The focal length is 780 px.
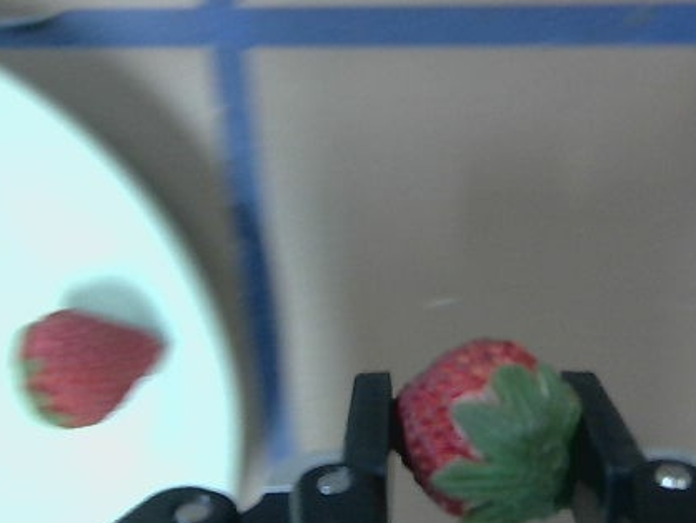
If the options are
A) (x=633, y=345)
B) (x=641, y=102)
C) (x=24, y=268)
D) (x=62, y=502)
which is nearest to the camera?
(x=641, y=102)

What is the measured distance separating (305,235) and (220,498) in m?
0.105

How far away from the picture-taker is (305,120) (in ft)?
0.654

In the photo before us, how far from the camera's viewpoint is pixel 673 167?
18.4 cm

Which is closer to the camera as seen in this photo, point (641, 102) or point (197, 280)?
point (641, 102)

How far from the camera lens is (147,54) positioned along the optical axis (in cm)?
20.2

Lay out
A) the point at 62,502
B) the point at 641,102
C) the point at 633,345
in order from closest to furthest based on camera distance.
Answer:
the point at 641,102 < the point at 633,345 < the point at 62,502

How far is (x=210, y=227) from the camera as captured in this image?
0.215m

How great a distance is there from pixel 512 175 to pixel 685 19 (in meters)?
0.054

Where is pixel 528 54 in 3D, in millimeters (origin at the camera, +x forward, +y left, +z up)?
(182, -43, 50)

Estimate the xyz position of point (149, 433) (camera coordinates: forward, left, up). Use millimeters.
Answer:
(224, 55, -48)

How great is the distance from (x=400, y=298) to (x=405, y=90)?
0.183 ft

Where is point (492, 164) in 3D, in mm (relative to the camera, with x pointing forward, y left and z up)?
(193, -36, 25)

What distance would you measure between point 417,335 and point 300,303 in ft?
0.109

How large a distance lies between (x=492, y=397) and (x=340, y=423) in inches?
4.28

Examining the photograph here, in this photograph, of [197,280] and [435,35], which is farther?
[197,280]

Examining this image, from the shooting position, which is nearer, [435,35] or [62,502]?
[435,35]

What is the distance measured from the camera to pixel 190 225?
8.48 inches

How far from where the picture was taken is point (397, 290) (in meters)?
0.210

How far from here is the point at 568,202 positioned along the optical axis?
192 millimetres

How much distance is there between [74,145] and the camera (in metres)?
0.195

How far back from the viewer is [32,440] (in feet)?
0.798
